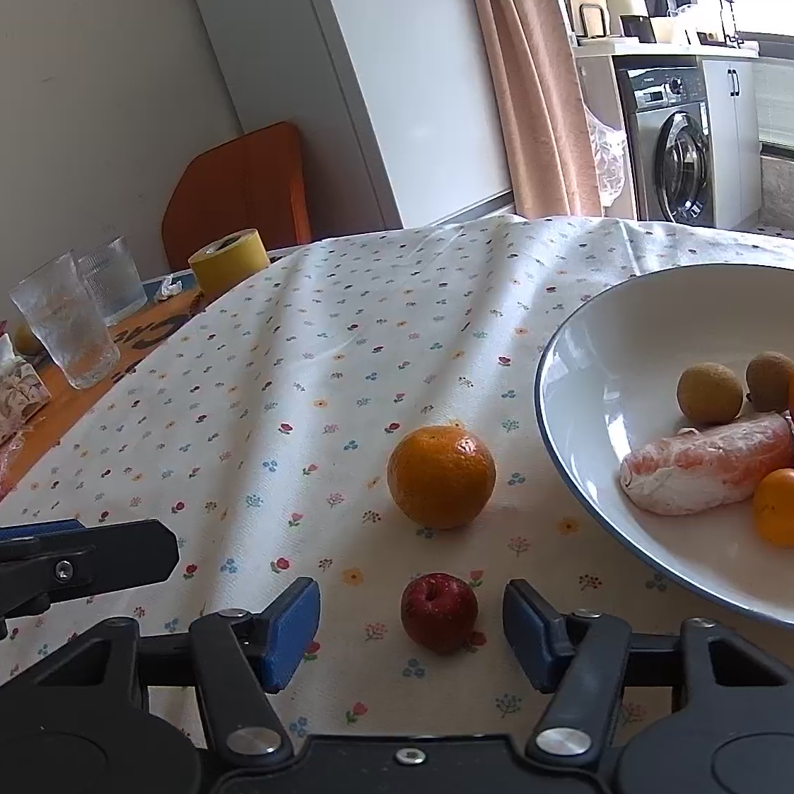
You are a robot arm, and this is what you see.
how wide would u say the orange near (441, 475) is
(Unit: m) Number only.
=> 0.039
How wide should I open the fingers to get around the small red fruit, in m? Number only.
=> 0.023
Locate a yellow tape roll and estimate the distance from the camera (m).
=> (227, 263), 0.470 m
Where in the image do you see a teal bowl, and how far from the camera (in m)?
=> Not in the image.
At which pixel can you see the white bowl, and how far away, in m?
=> (593, 364), 0.205 m
